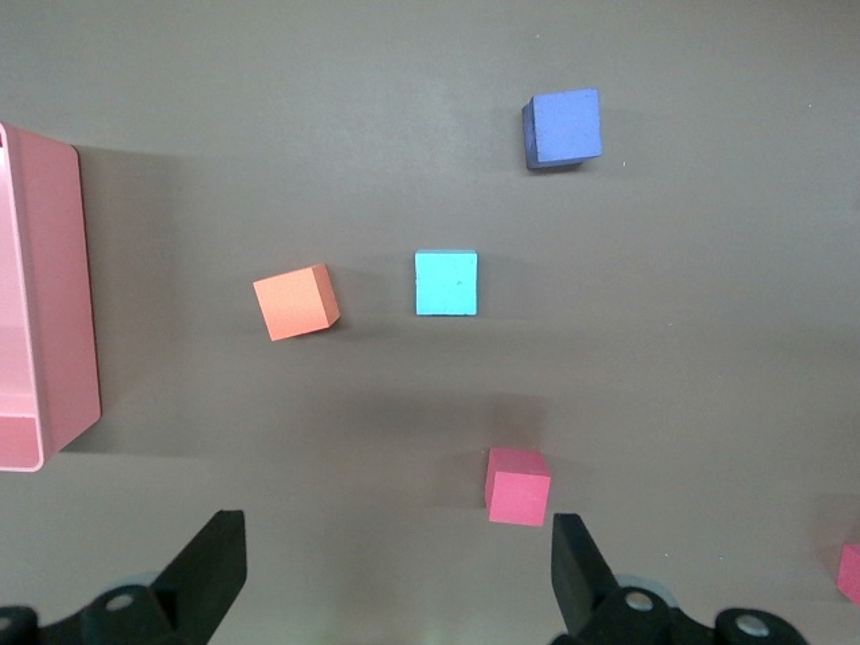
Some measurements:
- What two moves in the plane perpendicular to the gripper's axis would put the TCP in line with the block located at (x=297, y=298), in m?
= 0.121 to the left and 0.061 up
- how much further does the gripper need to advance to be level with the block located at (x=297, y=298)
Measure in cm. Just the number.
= 34.0
